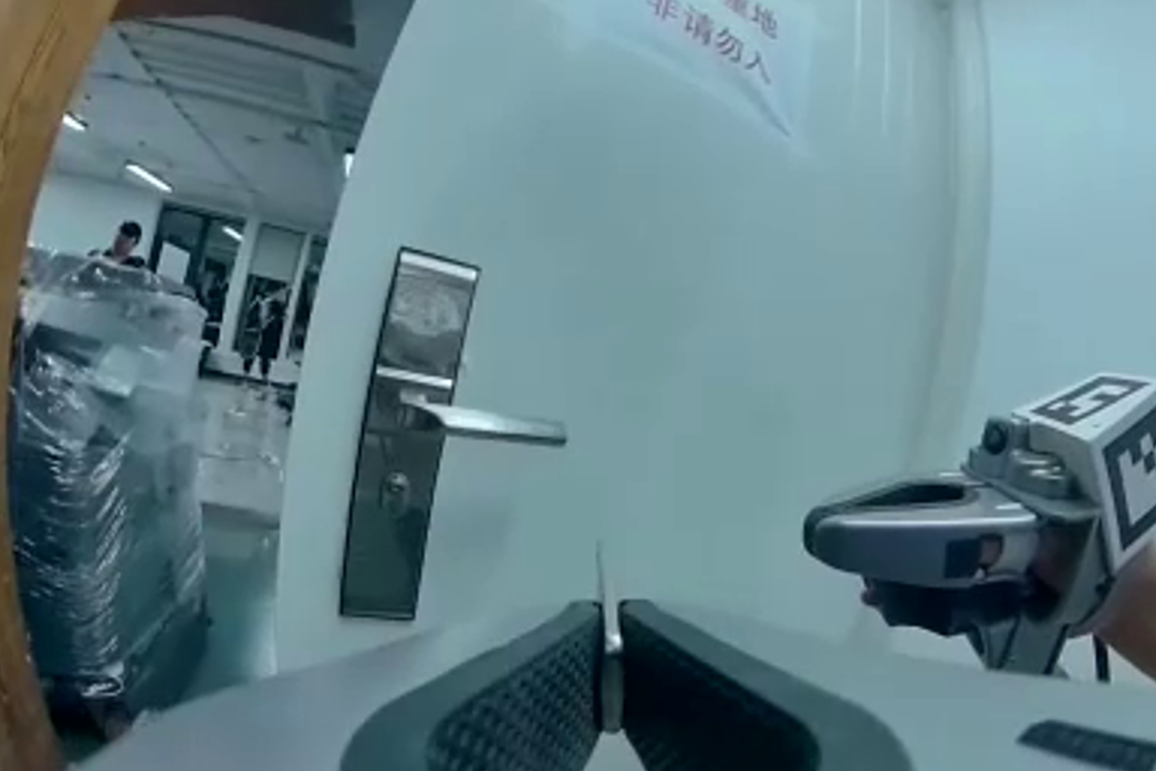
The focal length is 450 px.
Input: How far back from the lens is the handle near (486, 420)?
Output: The handle near (486, 420) sits about 34.4 centimetres away.
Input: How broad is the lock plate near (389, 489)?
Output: Close to 7.3 centimetres.
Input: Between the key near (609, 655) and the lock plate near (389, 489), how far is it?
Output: My estimate is 33.9 centimetres.
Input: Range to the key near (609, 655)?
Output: It's about 9.6 centimetres away.
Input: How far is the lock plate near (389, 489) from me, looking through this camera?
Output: Estimated at 37.4 centimetres.
